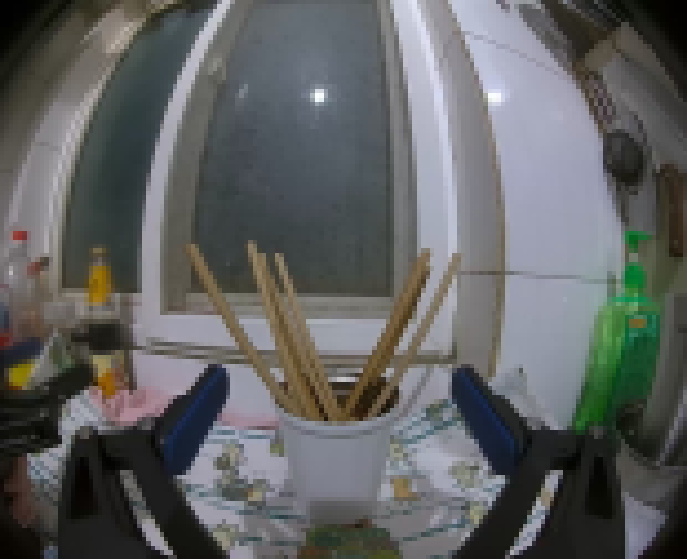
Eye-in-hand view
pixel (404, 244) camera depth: 12 inches.
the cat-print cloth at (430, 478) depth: 8 inches.
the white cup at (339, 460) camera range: 5 inches.
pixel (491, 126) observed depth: 8 inches.
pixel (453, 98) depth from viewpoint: 10 inches.
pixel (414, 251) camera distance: 12 inches.
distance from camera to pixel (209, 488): 7 inches.
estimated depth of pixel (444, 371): 12 inches.
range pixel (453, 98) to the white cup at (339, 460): 16 inches.
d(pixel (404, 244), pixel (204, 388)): 11 inches.
